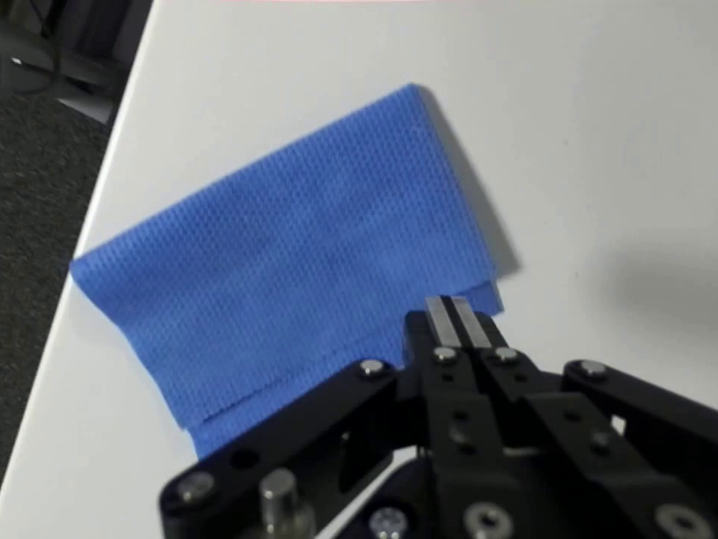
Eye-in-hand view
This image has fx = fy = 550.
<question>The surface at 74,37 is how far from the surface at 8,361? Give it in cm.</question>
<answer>92 cm</answer>
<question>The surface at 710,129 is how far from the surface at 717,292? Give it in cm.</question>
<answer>10 cm</answer>
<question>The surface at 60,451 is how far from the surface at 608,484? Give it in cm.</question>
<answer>29 cm</answer>
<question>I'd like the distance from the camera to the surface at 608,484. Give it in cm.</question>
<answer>It's about 9 cm away.</answer>
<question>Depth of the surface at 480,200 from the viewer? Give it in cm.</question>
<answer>That's 29 cm.</answer>
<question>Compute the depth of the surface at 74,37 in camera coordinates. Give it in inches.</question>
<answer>Approximately 25 in.</answer>
